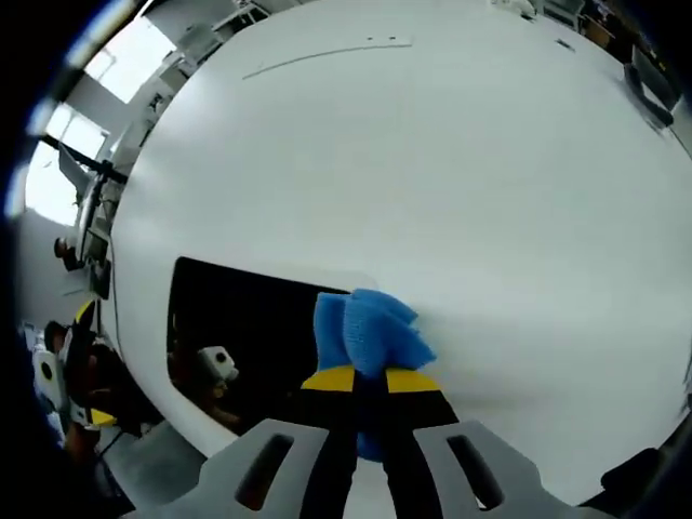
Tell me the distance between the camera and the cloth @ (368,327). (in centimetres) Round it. 10
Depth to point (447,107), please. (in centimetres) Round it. 16
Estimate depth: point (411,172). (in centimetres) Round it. 16
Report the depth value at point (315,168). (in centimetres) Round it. 18
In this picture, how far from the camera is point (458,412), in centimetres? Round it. 12
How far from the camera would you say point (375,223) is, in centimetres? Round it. 16
